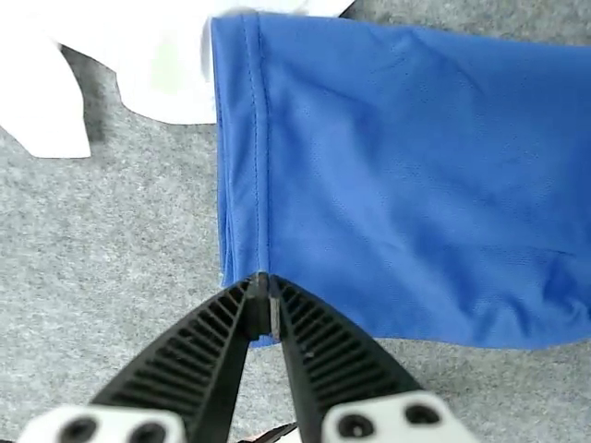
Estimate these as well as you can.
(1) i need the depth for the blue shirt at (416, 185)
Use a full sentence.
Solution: The blue shirt at (416, 185) sits 20.5 cm from the camera.
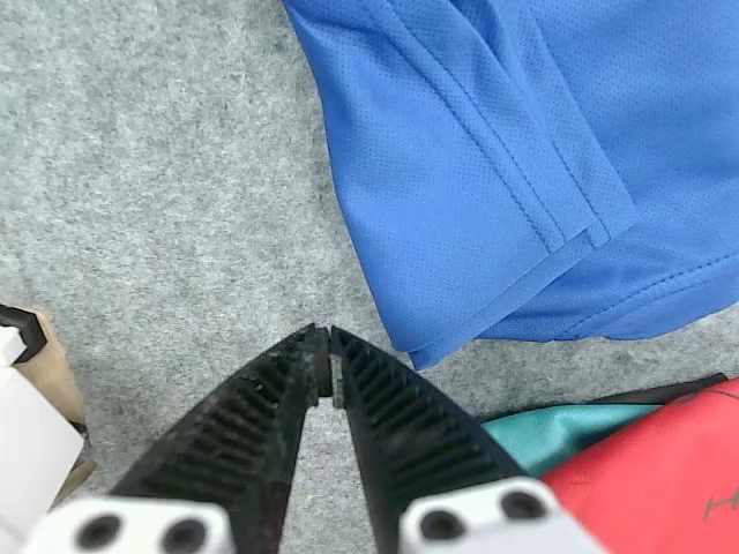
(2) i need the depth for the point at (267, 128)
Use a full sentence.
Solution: The point at (267, 128) sits 17.5 cm from the camera.
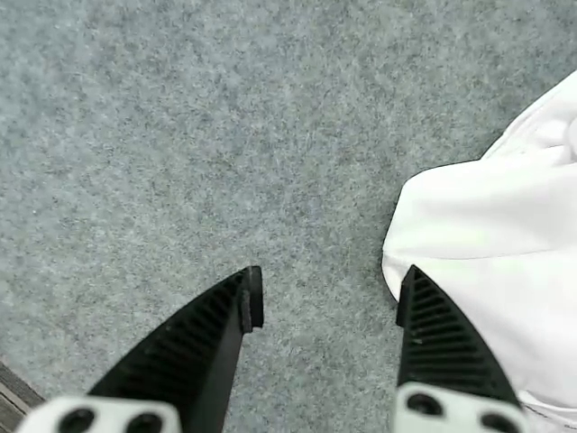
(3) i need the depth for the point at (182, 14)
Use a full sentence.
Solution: The point at (182, 14) sits 18.3 cm from the camera.
